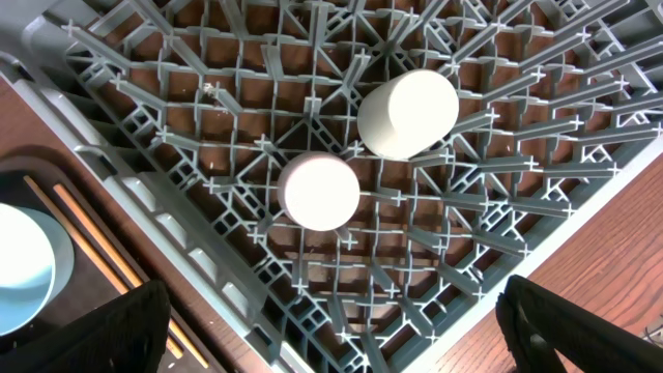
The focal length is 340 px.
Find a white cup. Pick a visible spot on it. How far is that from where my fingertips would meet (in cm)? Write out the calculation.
Where the fingertips would meet: at (327, 308), depth: about 9.5 cm
White cup: at (408, 110), depth: about 25.8 cm
Forward = object depth - fingertip depth = 25.8 - 9.5 = 16.3 cm
Right of the fingertips: about 6.2 cm
Down from the fingertips: about -9.2 cm
Distance = sqrt(forward^2 + right^2 + down^2) = sqrt(16.3^2 + 6.2^2 + (-9.2)^2) = 19.7 cm
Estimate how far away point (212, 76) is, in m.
0.34
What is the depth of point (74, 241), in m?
0.34
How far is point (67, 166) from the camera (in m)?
0.34
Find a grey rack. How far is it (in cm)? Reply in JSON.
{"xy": [551, 63], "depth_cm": 35.8}
